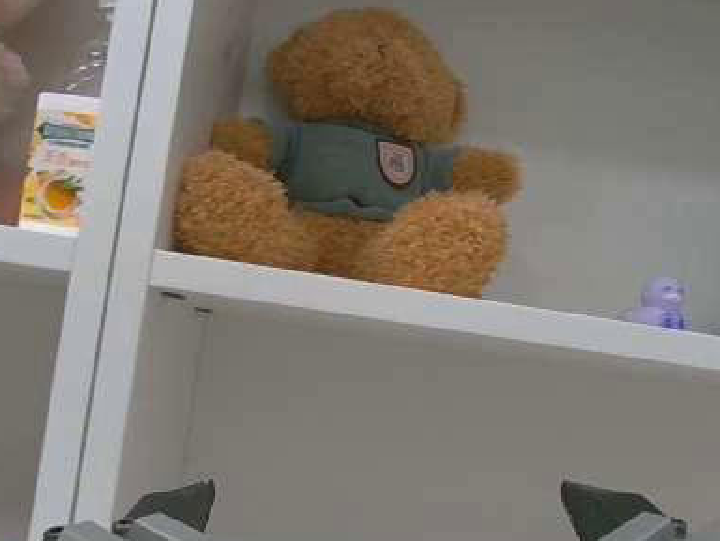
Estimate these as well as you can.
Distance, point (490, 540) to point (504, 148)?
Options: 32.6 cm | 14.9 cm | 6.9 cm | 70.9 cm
32.6 cm
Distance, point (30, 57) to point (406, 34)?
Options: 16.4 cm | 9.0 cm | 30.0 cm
30.0 cm
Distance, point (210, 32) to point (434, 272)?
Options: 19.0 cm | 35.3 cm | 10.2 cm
19.0 cm
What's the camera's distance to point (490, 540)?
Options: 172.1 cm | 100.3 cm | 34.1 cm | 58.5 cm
58.5 cm
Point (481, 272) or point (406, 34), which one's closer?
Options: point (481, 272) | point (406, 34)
point (481, 272)
